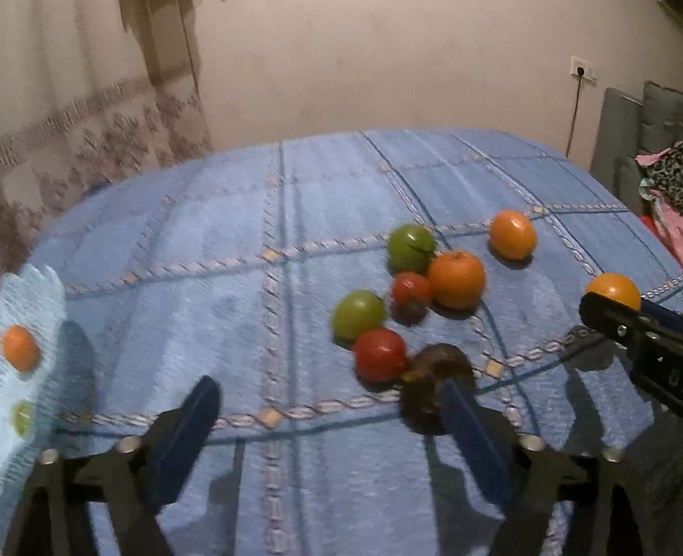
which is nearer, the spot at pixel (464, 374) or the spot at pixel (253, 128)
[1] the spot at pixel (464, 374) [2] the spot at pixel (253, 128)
1
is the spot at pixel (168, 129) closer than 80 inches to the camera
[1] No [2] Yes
2
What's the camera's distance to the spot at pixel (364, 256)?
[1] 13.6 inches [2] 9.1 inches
2
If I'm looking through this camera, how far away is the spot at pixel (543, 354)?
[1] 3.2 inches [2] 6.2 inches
2
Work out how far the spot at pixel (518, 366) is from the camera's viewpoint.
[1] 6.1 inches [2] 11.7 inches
1
